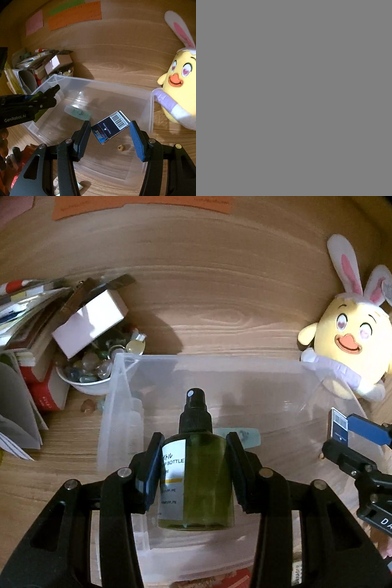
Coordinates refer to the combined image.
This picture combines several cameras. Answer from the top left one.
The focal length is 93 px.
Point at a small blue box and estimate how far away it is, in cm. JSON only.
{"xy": [111, 128], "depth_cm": 11.9}
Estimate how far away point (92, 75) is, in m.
0.32
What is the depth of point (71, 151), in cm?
6.6
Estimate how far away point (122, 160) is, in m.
0.14
